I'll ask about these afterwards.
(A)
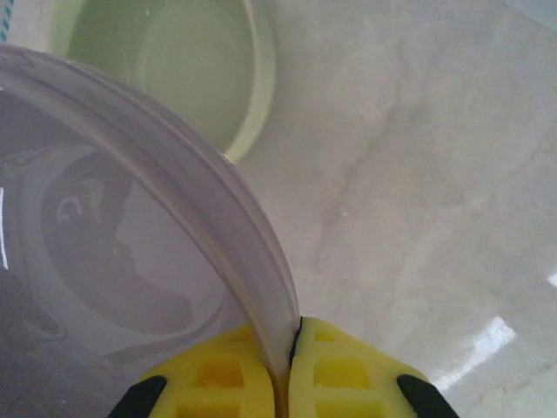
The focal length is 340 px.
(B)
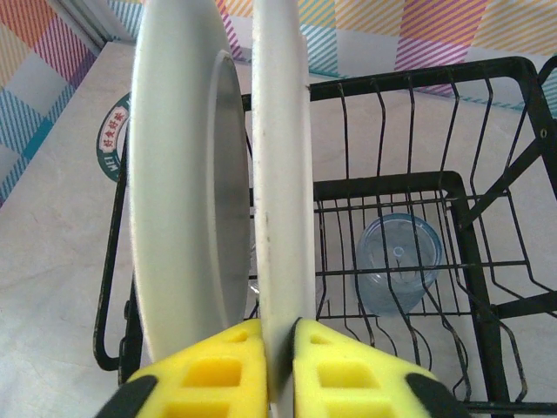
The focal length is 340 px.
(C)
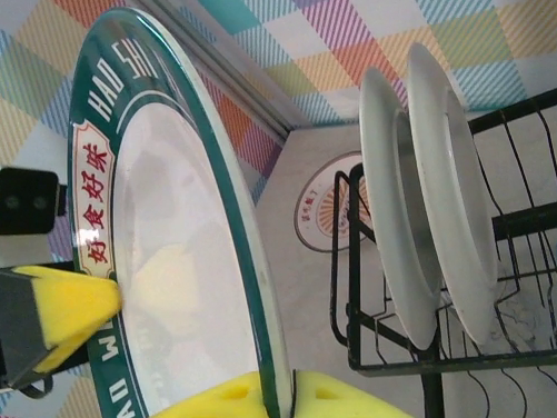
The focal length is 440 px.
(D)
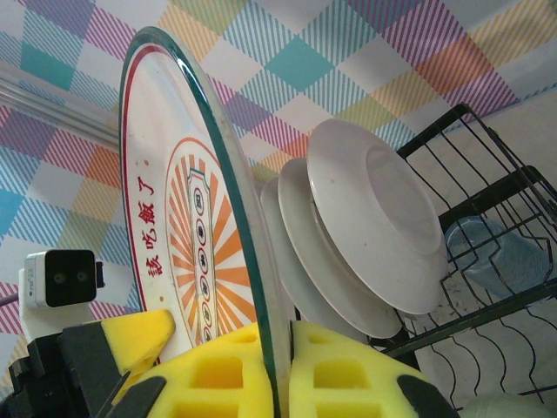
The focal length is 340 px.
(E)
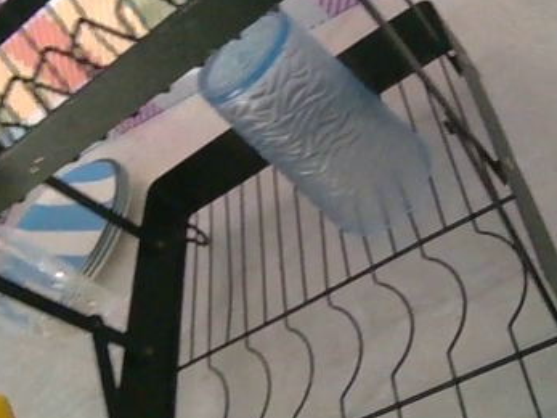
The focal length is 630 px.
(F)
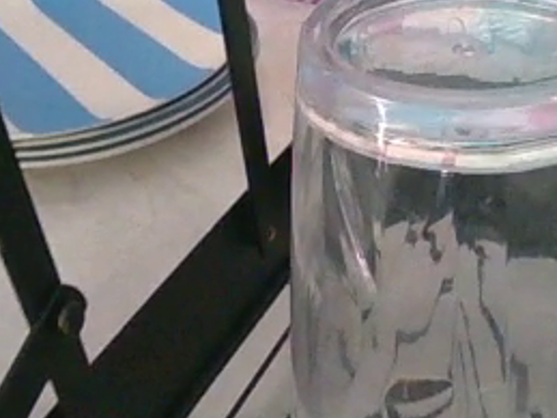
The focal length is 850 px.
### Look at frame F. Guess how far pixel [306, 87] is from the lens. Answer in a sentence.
From where the picture was taken, pixel [306, 87] is about 14.9 cm away.

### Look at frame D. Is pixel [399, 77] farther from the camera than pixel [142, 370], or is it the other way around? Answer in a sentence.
Seen from the camera, of pixel [399, 77] and pixel [142, 370] the further one is pixel [399, 77].

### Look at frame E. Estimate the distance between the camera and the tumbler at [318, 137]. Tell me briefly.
The tumbler at [318, 137] is at a depth of 35.8 cm.

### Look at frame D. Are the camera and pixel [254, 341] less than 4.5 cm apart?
no

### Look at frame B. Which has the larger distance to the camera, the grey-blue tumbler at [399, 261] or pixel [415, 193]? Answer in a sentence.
Of the grey-blue tumbler at [399, 261] and pixel [415, 193], the one farther from the camera is pixel [415, 193].

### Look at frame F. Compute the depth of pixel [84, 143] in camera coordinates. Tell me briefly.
The photo places pixel [84, 143] at a depth of 39.8 cm.

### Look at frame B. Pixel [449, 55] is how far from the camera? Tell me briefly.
Pixel [449, 55] has a depth from the camera of 44.8 cm.

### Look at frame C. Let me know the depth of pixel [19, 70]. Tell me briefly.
The photo places pixel [19, 70] at a depth of 66.6 cm.

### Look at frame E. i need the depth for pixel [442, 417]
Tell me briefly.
The camera is separated from pixel [442, 417] by 34.3 cm.

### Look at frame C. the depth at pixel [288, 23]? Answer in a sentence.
From where the picture was taken, pixel [288, 23] is about 71.9 cm away.

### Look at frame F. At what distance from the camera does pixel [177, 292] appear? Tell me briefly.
Pixel [177, 292] is at a depth of 24.8 cm.

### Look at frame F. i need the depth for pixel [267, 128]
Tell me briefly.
The distance between the lens and pixel [267, 128] is 44.7 cm.

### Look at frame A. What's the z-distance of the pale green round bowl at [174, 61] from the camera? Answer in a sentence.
The pale green round bowl at [174, 61] is at a depth of 27.2 cm.

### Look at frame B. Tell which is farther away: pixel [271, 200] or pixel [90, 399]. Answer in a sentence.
Seen from the camera, of pixel [271, 200] and pixel [90, 399] the further one is pixel [90, 399].

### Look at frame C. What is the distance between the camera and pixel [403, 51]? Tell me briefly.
Pixel [403, 51] sits 67.2 cm from the camera.

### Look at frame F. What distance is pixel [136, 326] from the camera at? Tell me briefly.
Pixel [136, 326] has a depth from the camera of 23.3 cm.

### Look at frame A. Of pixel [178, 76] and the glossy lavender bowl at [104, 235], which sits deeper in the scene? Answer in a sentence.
Of pixel [178, 76] and the glossy lavender bowl at [104, 235], the more remote from the camera is pixel [178, 76].

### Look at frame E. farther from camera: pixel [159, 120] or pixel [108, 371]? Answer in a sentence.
Ranking pixel [159, 120] and pixel [108, 371] by depth, the farther comes out as pixel [159, 120].

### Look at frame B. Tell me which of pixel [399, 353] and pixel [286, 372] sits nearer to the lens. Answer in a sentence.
The nearer to the camera, of pixel [399, 353] and pixel [286, 372], is pixel [286, 372].

